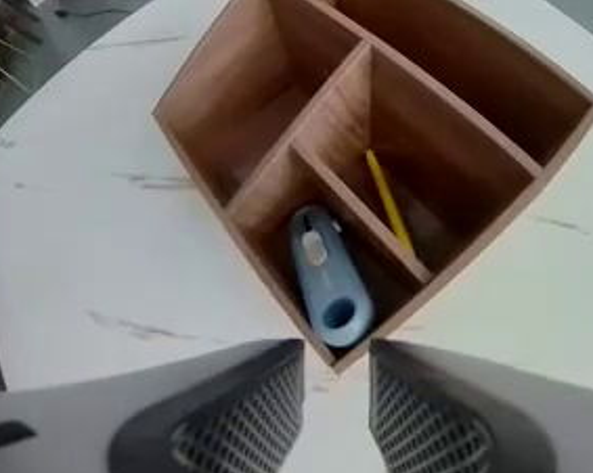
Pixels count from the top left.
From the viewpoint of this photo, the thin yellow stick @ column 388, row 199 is 7.4 in away.
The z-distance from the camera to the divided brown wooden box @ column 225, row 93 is 8.4 in.
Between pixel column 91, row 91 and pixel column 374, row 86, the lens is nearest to pixel column 374, row 86.
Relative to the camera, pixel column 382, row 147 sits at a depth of 7.8 in.
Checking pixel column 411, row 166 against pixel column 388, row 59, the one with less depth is pixel column 388, row 59.
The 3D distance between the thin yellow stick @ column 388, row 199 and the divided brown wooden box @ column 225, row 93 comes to 5.5 in.
